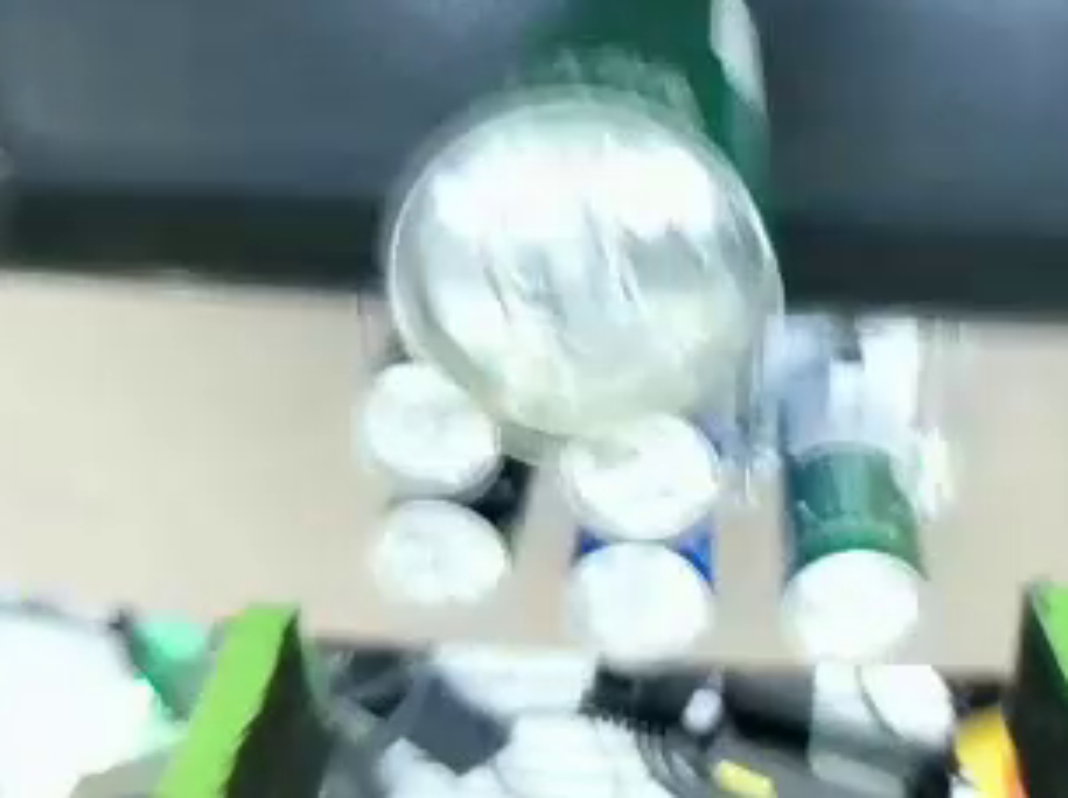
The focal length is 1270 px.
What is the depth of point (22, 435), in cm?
57.8
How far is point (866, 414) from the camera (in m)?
0.499
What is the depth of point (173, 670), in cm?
79.8
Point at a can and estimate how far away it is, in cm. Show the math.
Position in the image: (642, 477)
Opposite edges: (568, 506), (718, 459)
Apparent span = sqrt((718 - 568)^2 + (506 - 459)^2) = 157 px
True span: about 5.2 cm
Distance = focal length * true span / apparent span = 1270 * 5.2 / 157 = 42.1 cm
